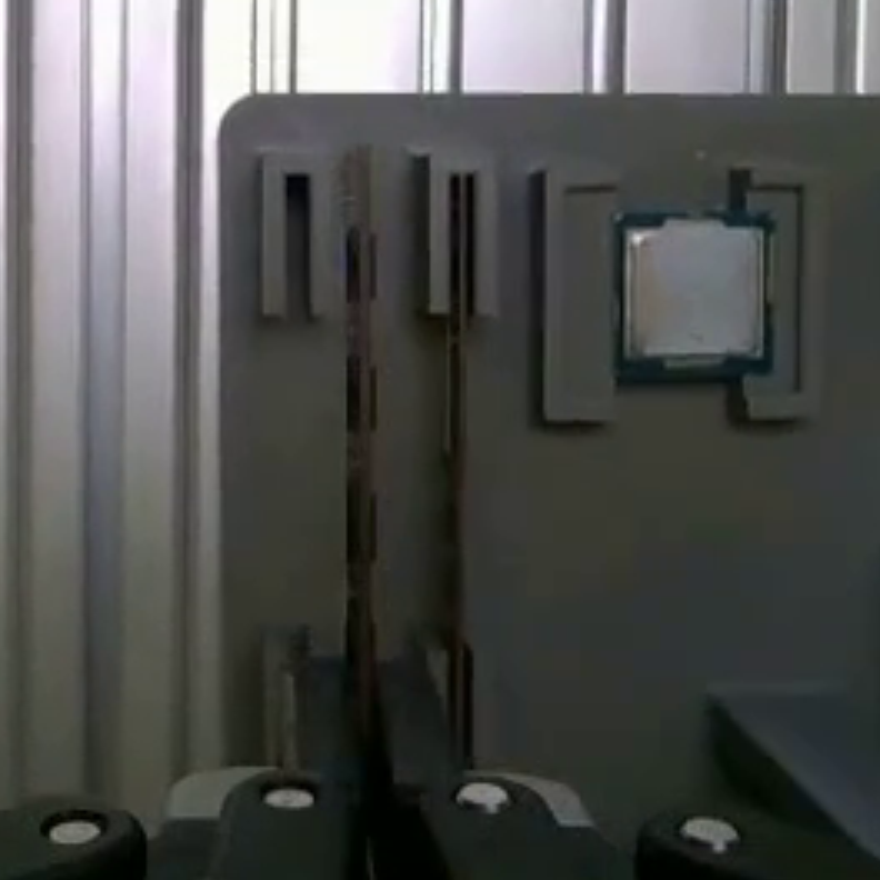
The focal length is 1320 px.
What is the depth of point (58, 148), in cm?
30.8
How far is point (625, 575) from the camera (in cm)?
30.9
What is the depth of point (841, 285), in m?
0.307
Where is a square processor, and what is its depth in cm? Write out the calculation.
Location: (695, 275)
Endpoints: (695, 218), (695, 378)
Apparent span = 378 - 218 = 160 px
Actual span: about 3.6 cm
Distance from the camera = focal length * actual span / apparent span = 1320 * 3.6 / 160 = 29.7 cm
